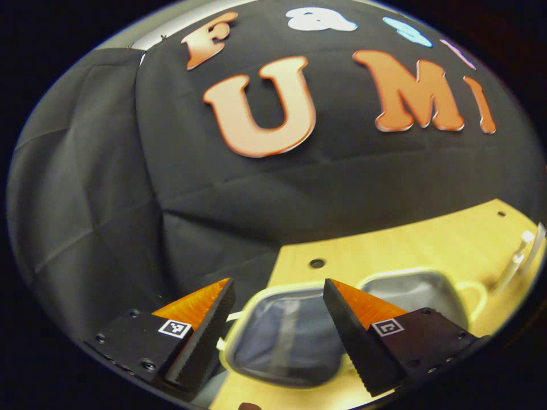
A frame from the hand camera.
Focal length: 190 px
The camera is separated from the opened suitcase at 289,336 by 288 millimeters.
The camera is separated from the spot at pixel 142,269 by 495 millimeters.
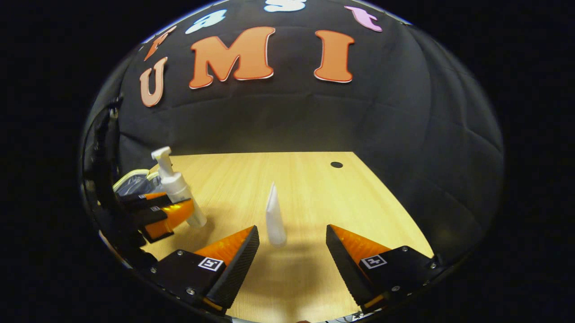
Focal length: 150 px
The camera is separated from the tube at 274,218 by 218 millimeters.
The camera is separated from the spot at pixel 209,264 by 61 millimeters.
